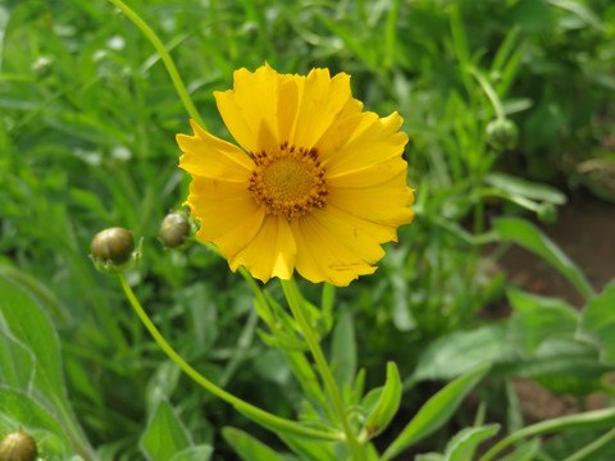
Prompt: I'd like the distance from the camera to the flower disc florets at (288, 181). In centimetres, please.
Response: I'd say 24.8 centimetres.

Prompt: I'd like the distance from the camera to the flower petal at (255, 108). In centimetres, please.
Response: I'd say 23.5 centimetres.

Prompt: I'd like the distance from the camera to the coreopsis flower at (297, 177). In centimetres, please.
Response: I'd say 24.8 centimetres.

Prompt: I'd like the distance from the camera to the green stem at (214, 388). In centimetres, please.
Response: I'd say 23.7 centimetres.

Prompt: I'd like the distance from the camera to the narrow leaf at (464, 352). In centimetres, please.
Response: I'd say 34.8 centimetres.

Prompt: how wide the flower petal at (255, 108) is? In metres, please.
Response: Around 0.016 metres across.

